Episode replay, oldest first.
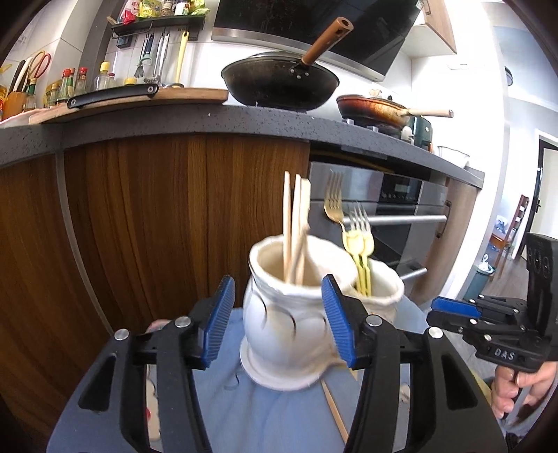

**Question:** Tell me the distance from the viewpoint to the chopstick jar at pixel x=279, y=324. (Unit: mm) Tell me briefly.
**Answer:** Close to 145 mm.

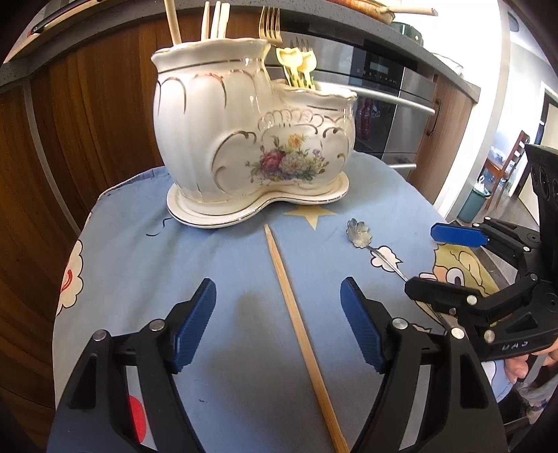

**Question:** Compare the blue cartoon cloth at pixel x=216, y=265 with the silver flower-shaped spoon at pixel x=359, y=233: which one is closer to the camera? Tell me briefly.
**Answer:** The blue cartoon cloth, it seems.

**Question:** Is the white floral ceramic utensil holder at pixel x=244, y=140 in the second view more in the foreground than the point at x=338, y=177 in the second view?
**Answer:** Yes.

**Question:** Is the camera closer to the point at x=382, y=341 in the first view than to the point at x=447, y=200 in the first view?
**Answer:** Yes.

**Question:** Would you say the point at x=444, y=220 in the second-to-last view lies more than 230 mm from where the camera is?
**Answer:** Yes.

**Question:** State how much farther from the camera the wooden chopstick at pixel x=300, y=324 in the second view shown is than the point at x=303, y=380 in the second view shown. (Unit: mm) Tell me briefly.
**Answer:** By about 26 mm.

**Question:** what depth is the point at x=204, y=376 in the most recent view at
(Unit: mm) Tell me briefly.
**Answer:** Around 98 mm.

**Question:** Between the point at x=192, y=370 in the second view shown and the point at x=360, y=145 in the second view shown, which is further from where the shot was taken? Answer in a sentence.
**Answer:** The point at x=360, y=145 in the second view shown is farther.

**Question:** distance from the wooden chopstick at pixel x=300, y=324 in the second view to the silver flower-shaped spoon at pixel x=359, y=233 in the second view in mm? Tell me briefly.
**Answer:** Just about 102 mm.

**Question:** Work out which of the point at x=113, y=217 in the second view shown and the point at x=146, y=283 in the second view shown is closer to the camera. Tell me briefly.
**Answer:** The point at x=146, y=283 in the second view shown.

